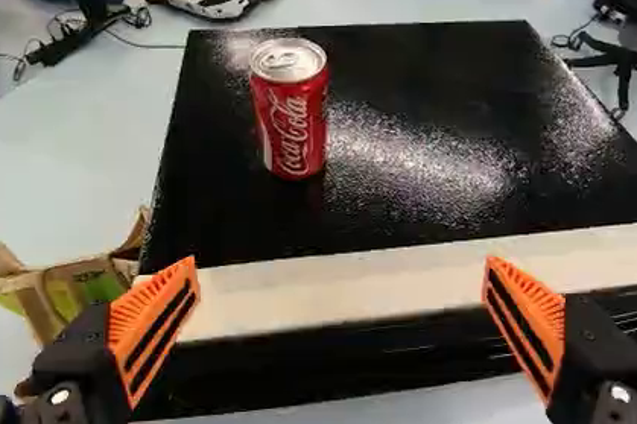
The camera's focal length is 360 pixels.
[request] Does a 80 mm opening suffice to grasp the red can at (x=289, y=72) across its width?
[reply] yep
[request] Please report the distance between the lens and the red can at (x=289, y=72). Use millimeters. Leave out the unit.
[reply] 261
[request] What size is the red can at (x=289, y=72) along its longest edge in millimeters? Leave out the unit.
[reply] 114
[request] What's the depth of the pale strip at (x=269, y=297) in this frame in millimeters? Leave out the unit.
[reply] 254
